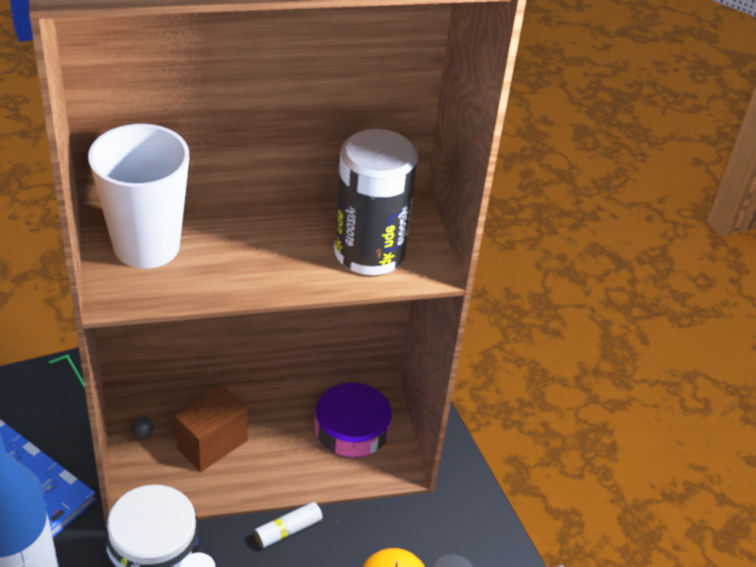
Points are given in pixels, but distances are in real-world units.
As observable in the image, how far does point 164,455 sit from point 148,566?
0.205 metres

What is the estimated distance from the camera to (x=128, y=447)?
4.290ft

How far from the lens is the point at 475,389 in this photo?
2348 mm

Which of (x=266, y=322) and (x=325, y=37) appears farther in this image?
(x=266, y=322)

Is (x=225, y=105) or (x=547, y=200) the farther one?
(x=547, y=200)

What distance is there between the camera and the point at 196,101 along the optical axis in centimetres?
106.9

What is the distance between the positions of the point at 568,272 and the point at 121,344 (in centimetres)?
150.6

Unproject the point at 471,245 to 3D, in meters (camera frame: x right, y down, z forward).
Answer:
(0.082, -0.034, 1.052)

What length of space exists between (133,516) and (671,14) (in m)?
2.691

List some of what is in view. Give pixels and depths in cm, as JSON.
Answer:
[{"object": "jar", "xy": [151, 528], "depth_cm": 112.5}, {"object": "can", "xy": [352, 420], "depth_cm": 131.4}]

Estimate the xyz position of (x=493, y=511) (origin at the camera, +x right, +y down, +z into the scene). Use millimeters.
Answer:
(125, 246, 1291)

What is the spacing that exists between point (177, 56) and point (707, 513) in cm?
151.6

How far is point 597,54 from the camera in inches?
126.99

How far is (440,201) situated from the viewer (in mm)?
1145

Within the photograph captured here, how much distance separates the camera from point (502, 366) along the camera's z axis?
239.8 cm

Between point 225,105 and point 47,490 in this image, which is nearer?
point 225,105

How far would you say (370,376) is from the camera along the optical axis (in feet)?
4.557

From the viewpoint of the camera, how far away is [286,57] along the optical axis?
105.4 centimetres
